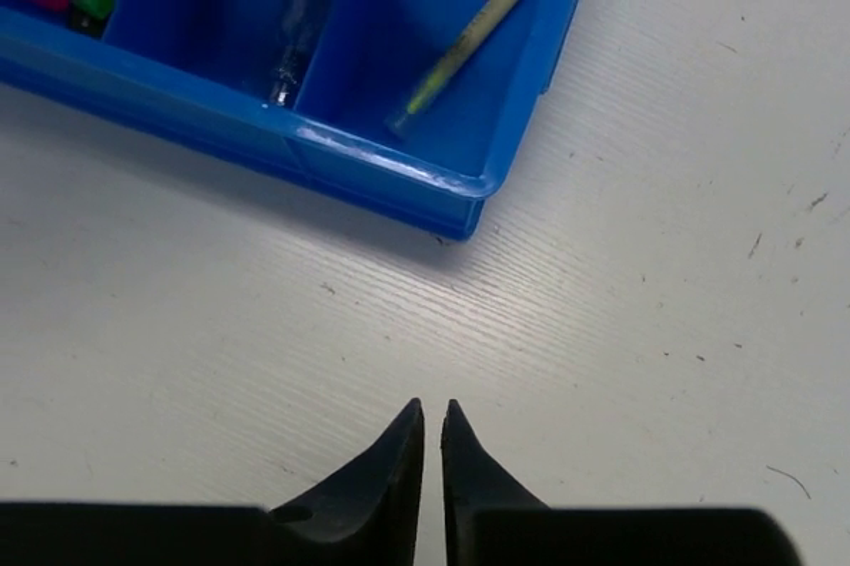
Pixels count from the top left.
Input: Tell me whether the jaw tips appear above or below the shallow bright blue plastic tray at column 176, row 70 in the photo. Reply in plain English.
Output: The jaw tips appear below the shallow bright blue plastic tray at column 176, row 70 in the photo.
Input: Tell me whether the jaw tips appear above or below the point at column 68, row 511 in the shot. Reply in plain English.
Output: In the shot, the jaw tips are above the point at column 68, row 511.
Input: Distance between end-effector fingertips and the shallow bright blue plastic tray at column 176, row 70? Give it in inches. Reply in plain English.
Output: That's about 6.5 inches.
